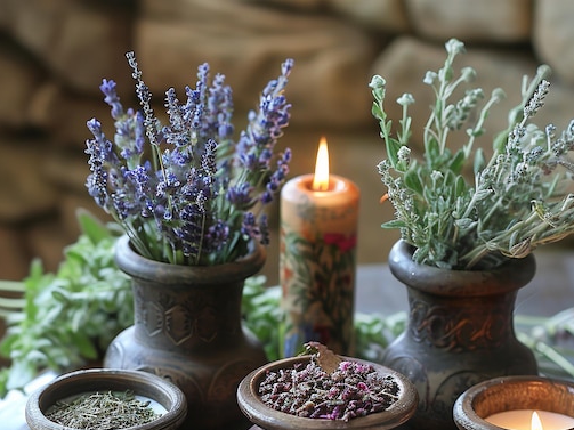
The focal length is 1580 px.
Could you estimate how far the tall ceramic vase at (454, 341) is from the camera in metres?
about 1.120 m
I wonder if point (74, 428) is further away from the camera than point (363, 294). Reply YES or NO.
NO
Tell me which of the decorated pillar candle at (317, 260) and point (363, 413) is more distant from the lens.
the decorated pillar candle at (317, 260)
Let me know the depth of point (484, 391). Answer in metres.
about 1.072 m
